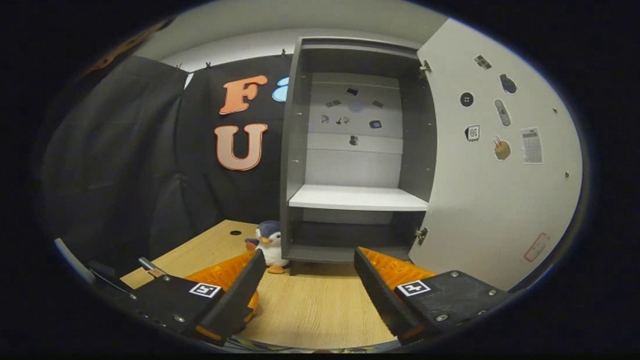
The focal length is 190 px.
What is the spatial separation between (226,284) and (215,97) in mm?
987

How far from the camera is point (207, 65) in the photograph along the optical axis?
0.684 m

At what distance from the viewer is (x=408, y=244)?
0.522 meters

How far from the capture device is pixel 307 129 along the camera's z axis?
0.653 m

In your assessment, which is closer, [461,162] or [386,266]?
[386,266]

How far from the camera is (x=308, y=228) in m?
0.692

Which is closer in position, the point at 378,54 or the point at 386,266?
the point at 386,266

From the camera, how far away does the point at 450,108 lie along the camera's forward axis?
296mm

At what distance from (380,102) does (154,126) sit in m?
1.004

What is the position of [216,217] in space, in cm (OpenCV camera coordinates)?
(-56.9, 23.8, 88.7)

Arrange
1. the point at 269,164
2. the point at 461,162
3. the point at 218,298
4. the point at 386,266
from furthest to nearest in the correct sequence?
1. the point at 269,164
2. the point at 461,162
3. the point at 386,266
4. the point at 218,298

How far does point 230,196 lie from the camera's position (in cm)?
86.8

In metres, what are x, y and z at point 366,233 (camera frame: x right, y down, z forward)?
(0.180, 0.229, 0.662)

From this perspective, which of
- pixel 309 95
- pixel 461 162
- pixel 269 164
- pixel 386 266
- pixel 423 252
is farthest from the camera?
pixel 269 164

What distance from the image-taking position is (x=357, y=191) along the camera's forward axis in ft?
1.975

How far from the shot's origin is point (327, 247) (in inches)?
21.89

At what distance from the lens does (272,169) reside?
2.760 feet

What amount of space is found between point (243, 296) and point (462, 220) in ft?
1.211

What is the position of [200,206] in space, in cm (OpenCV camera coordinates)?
(-63.2, 15.8, 82.3)

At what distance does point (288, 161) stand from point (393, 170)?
0.459 meters

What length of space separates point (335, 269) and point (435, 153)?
51.5 centimetres

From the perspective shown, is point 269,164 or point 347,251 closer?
point 347,251

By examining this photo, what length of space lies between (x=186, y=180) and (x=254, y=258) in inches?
35.63
